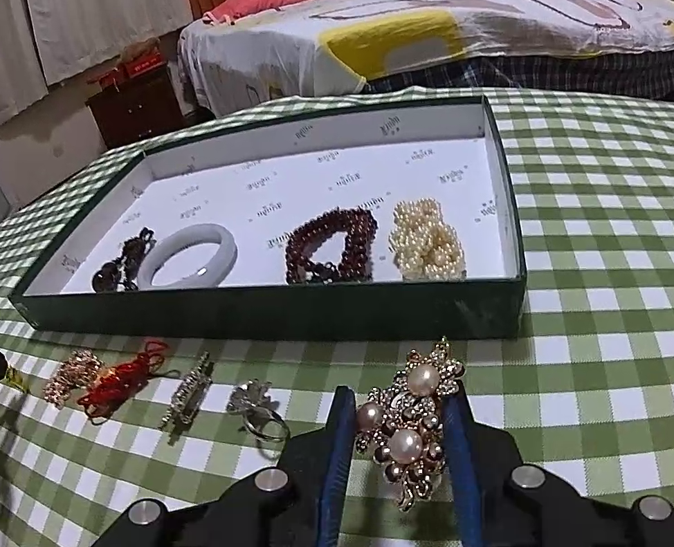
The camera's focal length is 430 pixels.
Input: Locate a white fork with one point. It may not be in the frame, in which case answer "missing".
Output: missing
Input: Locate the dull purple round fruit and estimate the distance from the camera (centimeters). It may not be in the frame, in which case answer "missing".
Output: missing
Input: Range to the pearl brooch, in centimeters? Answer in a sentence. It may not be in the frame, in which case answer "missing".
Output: The photo places the pearl brooch at a depth of 11.3 centimetres.
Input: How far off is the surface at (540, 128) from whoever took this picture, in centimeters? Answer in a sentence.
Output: The estimated depth of the surface at (540, 128) from the camera is 31.0 centimetres.
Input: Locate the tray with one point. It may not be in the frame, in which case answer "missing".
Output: (271, 316)
